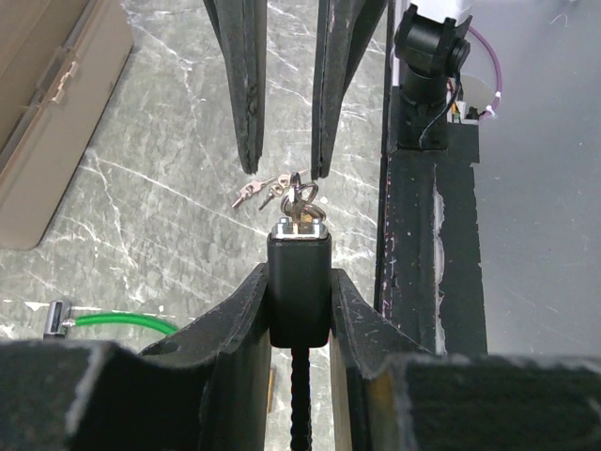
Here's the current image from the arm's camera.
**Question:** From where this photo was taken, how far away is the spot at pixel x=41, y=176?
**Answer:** 532mm

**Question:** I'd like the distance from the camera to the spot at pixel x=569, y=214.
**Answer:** 496mm

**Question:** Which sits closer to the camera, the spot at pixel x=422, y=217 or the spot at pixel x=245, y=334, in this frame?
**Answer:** the spot at pixel x=245, y=334

